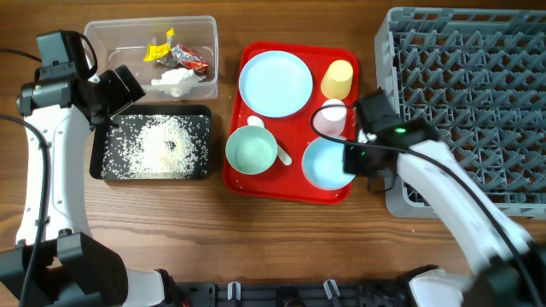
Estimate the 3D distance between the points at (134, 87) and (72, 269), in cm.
38.7
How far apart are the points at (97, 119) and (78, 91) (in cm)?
18.0
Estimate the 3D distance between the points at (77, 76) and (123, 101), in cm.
15.5
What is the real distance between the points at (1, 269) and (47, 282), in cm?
6.0
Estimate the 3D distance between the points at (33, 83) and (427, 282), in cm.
64.9
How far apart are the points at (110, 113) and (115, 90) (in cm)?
4.2
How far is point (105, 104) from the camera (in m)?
0.639
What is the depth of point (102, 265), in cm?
42.9
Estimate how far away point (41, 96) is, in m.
0.495
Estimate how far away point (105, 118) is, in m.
0.687
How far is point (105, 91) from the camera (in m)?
0.651
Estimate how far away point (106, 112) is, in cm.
66.1
